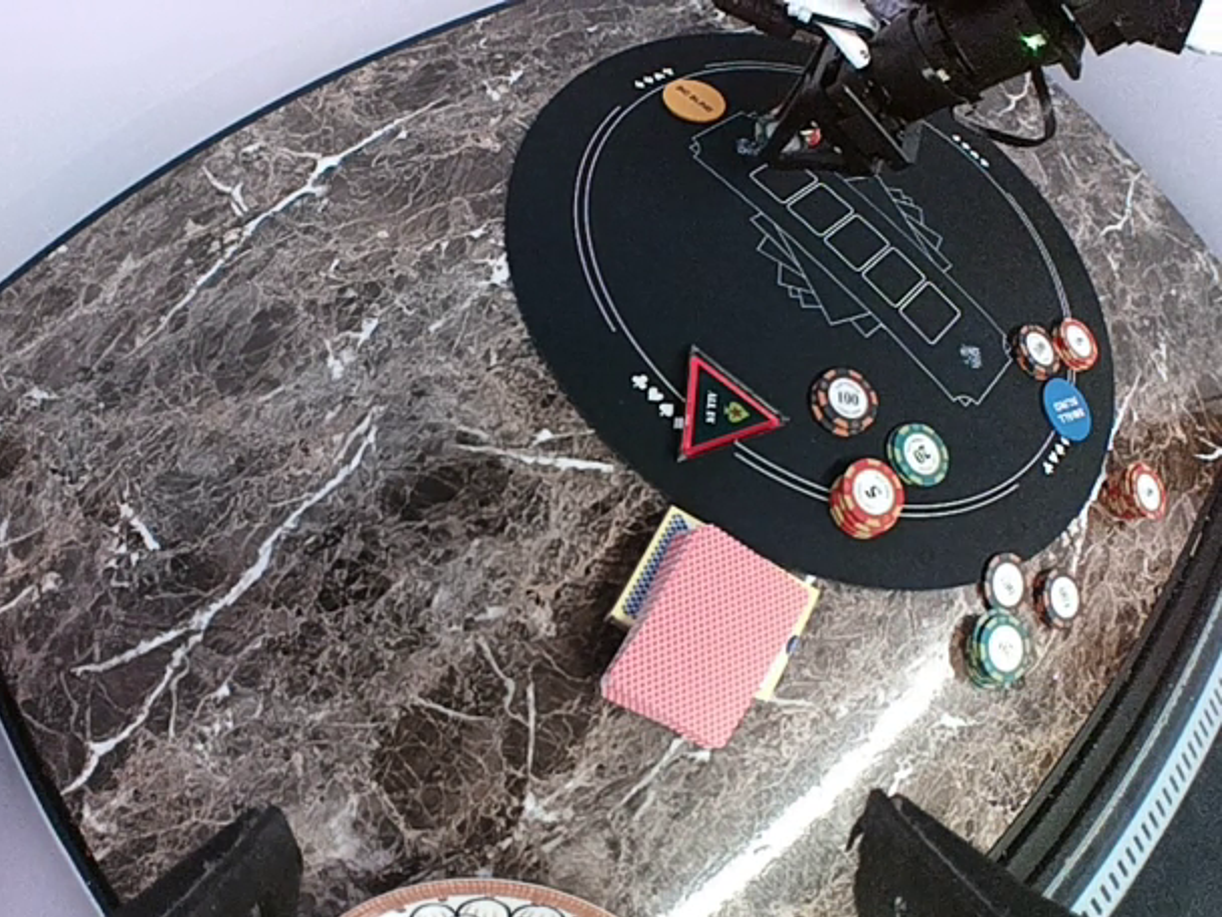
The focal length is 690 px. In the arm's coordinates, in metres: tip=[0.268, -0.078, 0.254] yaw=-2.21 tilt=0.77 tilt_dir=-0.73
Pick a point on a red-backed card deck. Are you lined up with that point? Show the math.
Red-backed card deck: pixel (724, 608)
Where the gripper would land if it went straight down: (532, 763)
Error right in the image ≈ 0.089 m
Error up in the image ≈ 0.071 m
Image right, in the arm's axes = (cos(yaw), sin(yaw)) = (cos(-2.21), sin(-2.21)) = (-0.597, -0.803)
Image up, in the arm's axes = (-sin(yaw), cos(yaw)) = (0.803, -0.597)
Move = error right · image right + error up · image up = 0.089 · (-0.597, -0.803) + 0.071 · (0.803, -0.597) = (0.004, -0.114) m
Target = tip + move = (0.268, -0.078) + (0.004, -0.114) = (0.272, -0.192) m
Distance to move = √(0.004² + (-0.114)²) = 0.114 m
Lined up (within 0.02 m)? 0.114 ≥ 0.02, so no
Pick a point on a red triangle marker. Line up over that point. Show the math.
Red triangle marker: pixel (728, 413)
Where the gripper would land if it went straight down: (532, 763)
Error right in the image ≈ 0.110 m
Error up in the image ≈ 0.185 m
Image right, in the arm's axes = (cos(yaw), sin(yaw)) = (cos(-2.21), sin(-2.21)) = (-0.597, -0.803)
Image up, in the arm's axes = (-sin(yaw), cos(yaw)) = (0.803, -0.597)
Move = error right · image right + error up · image up = 0.110 · (-0.597, -0.803) + 0.185 · (0.803, -0.597) = (0.083, -0.199) m
Target = tip + move = (0.268, -0.078) + (0.083, -0.199) = (0.351, -0.277) m
Distance to move = √(0.083² + (-0.199)²) = 0.216 m
Lined up before moving (within 0.02 m)? 0.216 ≥ 0.02, so no
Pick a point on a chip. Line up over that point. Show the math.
Chip: pixel (845, 401)
Where the gripper would land if it went straight down: (532, 763)
Error right in the image ≈ 0.184 m
Error up in the image ≈ 0.194 m
Image right, in the arm's axes = (cos(yaw), sin(yaw)) = (cos(-2.21), sin(-2.21)) = (-0.597, -0.803)
Image up, in the arm's axes = (-sin(yaw), cos(yaw)) = (0.803, -0.597)
Move = error right · image right + error up · image up = 0.184 · (-0.597, -0.803) + 0.194 · (0.803, -0.597) = (0.046, -0.264) m
Target = tip + move = (0.268, -0.078) + (0.046, -0.264) = (0.314, -0.342) m
Distance to move = √(0.046² + (-0.264)²) = 0.268 m
Lined up before moving (within 0.02 m)? 0.268 ≥ 0.02, so no
